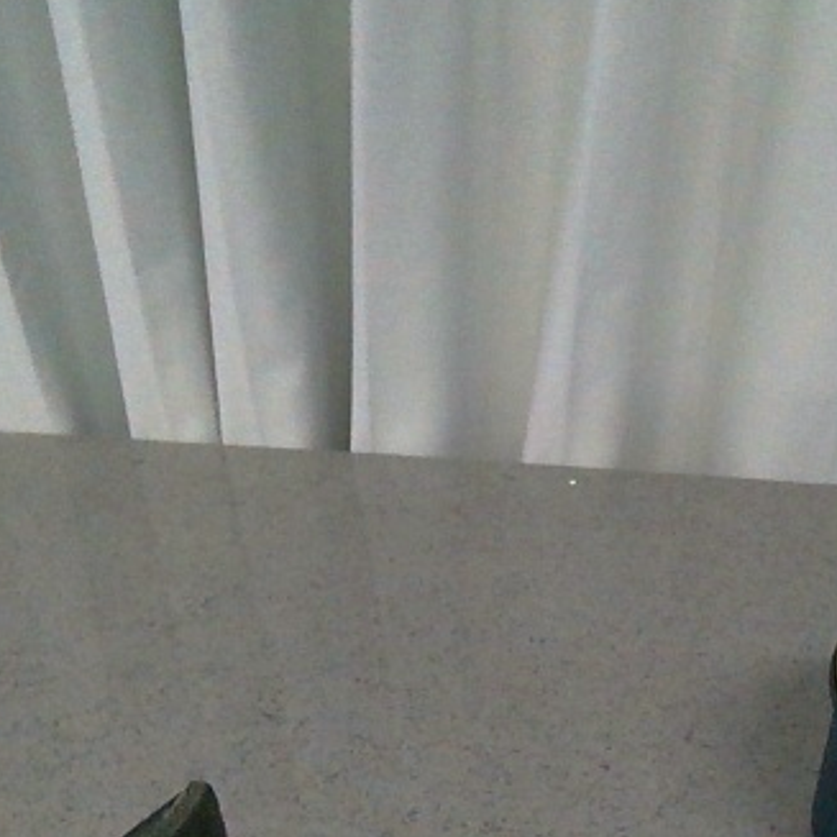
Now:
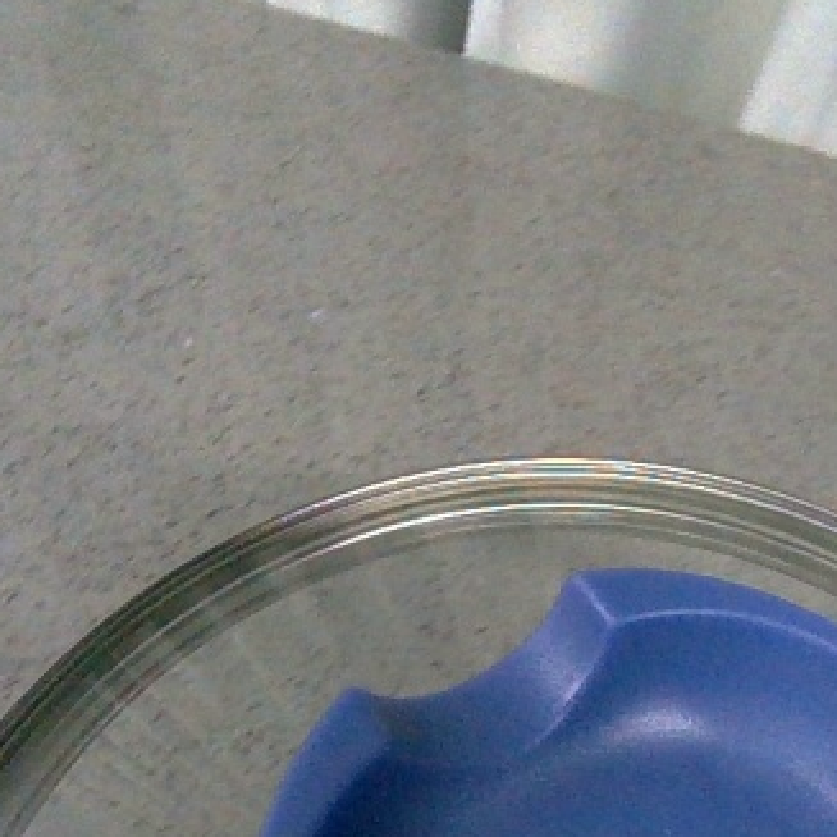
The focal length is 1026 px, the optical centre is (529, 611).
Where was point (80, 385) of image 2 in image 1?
[188, 651]
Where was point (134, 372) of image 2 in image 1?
[215, 640]
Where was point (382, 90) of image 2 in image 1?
[304, 478]
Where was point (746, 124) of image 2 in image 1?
[523, 458]
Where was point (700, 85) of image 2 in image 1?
[491, 442]
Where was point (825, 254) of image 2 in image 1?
[583, 516]
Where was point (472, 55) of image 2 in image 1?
[353, 450]
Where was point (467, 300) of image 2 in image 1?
[388, 575]
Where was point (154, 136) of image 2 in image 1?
[178, 526]
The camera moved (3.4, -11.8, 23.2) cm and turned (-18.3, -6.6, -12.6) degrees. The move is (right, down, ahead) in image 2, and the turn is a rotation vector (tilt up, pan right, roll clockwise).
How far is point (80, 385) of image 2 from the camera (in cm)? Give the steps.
In image 1: (188, 651)
Lens distortion: small
Without the rotation = (188, 651) rotated by (18.3, 6.6, 12.6) degrees = (338, 256)
Disparity in x = 338 - 80 = 258 px
Pixels from centre = 338 - 529 = -191 px
Depth = (focal length · move right - pixels from centre · move ahead) / disparity = (1026 · 3.4 - (-191) · 23.2) / 258 = (3488.4 - (-4431.2)) / 258 = 7919.6 / 258 = 30.7 cm
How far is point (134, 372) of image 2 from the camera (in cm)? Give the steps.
In image 1: (215, 640)
Lens distortion: small
Without the rotation = (215, 640) rotated by (18.3, 6.6, 12.6) degrees = (365, 250)
Disparity in x = 365 - 134 = 231 px
Pixels from centre = 365 - 529 = -164 px
Depth = (focal length · move right - pixels from centre · move ahead) / disparity = (1026 · 3.4 - (-164) · 23.2) / 231 = (3488.4 - (-3804.8)) / 231 = 7293.2 / 231 = 31.6 cm
